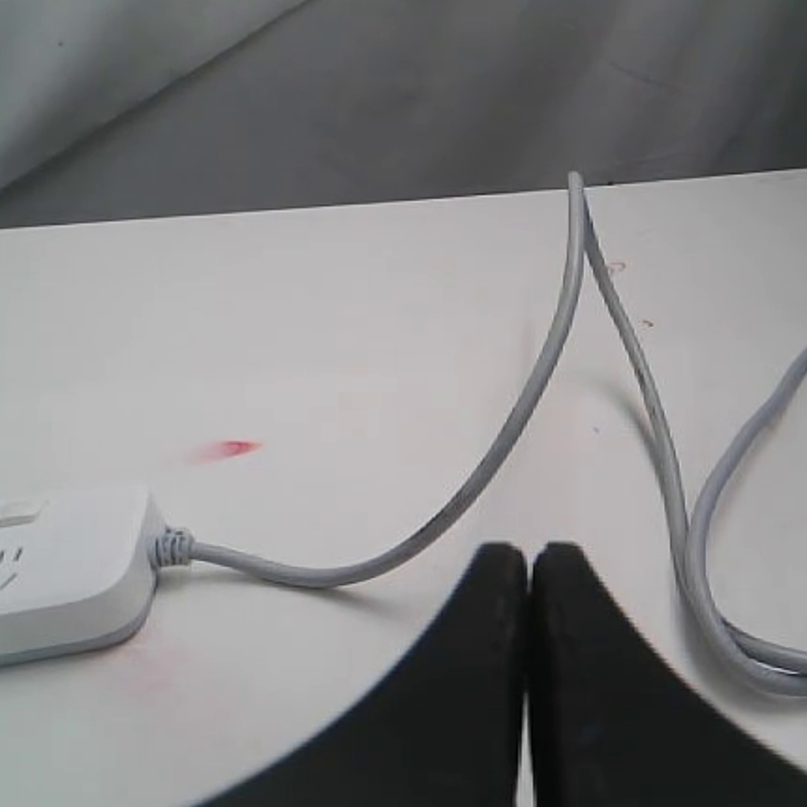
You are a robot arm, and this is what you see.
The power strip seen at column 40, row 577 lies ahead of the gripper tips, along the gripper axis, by 19.7 cm.
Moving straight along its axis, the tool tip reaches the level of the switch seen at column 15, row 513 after 23.2 cm.
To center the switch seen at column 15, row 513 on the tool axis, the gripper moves 19.7 cm to the left and 9.8 cm down.
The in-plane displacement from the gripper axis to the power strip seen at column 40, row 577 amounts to 17.2 cm to the left and 10.6 cm down.
